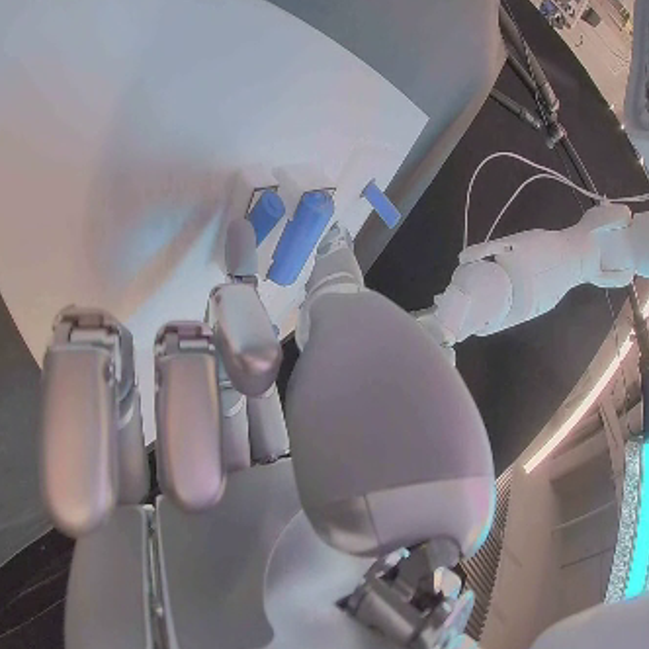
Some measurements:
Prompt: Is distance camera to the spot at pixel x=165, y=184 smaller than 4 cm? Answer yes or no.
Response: no

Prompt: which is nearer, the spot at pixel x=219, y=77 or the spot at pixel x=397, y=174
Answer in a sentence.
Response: The closer one is the spot at pixel x=219, y=77.

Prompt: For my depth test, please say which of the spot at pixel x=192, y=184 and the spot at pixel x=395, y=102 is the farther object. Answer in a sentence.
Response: The spot at pixel x=395, y=102 is the farther one.

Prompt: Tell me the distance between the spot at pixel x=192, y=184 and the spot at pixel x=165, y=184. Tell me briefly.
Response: Around 1.4 cm, point to point.

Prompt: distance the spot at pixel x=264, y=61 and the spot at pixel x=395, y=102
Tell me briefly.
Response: Around 15.0 cm.

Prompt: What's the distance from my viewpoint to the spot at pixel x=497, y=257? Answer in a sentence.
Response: That's 35.6 cm.

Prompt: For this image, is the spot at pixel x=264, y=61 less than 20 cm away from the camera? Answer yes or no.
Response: yes

